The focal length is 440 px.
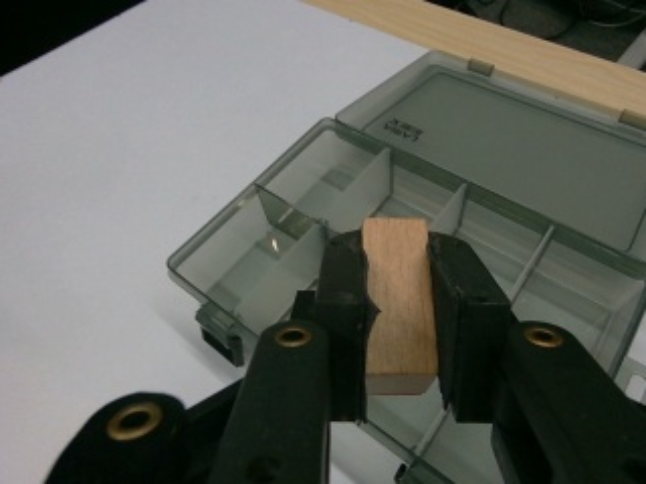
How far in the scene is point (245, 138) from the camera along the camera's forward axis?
12.94 inches

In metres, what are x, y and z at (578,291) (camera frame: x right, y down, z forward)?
(0.137, 0.026, 0.224)

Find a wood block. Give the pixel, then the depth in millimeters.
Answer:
[398, 303], 82 millimeters

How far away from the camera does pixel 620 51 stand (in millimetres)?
1354

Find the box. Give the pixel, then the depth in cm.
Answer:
[493,238], 24.7 cm

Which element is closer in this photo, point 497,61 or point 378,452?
point 378,452

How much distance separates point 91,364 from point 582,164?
31.1cm

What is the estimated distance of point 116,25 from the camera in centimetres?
44.0

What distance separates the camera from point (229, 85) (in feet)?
1.202

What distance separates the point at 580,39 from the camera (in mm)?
1426

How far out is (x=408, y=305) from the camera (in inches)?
3.24

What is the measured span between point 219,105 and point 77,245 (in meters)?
0.146

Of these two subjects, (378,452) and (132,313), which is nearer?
(378,452)

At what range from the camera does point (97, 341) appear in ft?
0.814

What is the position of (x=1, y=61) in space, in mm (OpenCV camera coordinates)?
(-569, -321, 819)

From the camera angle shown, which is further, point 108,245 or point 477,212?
point 108,245

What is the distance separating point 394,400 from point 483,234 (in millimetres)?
108

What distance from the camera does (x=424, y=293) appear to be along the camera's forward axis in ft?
0.273

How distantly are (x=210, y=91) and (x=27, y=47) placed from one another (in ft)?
2.263
